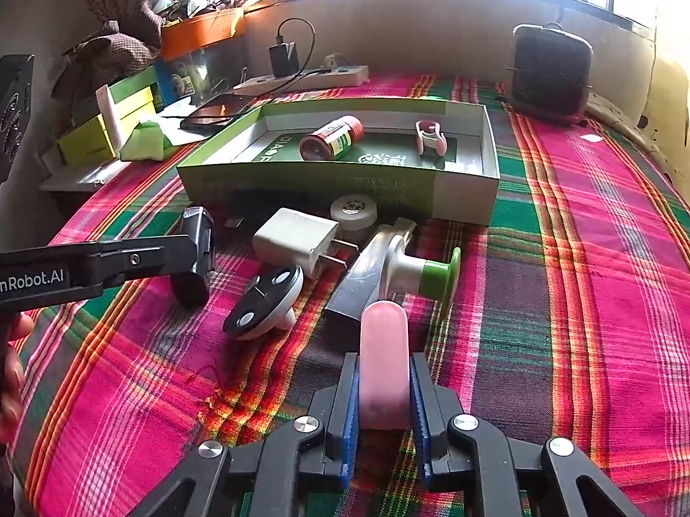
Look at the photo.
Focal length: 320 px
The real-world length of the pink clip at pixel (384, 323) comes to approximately 4.8 cm.
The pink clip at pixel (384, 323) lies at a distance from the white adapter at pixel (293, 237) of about 7.5 cm.
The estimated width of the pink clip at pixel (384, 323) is 1.7 cm.
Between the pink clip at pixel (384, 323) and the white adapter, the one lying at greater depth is the white adapter.
